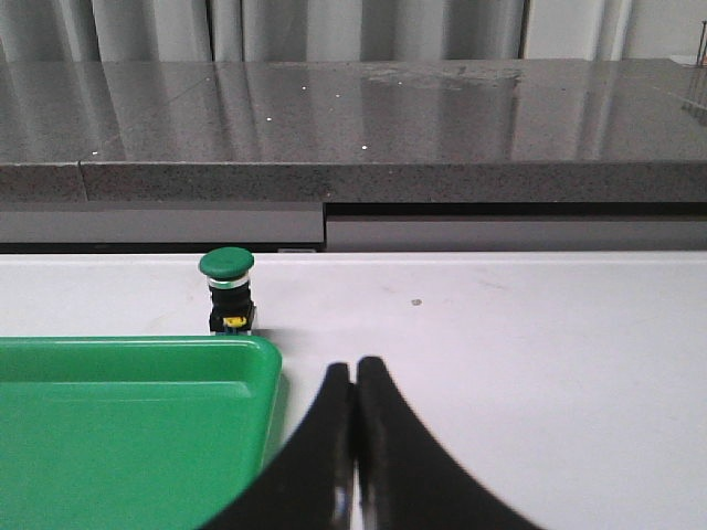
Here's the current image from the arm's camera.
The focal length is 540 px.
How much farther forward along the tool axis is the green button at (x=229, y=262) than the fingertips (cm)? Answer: 25.8 centimetres
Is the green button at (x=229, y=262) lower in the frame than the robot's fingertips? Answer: No
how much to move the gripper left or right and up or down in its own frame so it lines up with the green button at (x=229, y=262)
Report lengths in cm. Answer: Left 9.0 centimetres, down 7.0 centimetres
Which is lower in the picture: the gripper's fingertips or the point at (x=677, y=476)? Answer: The point at (x=677, y=476)
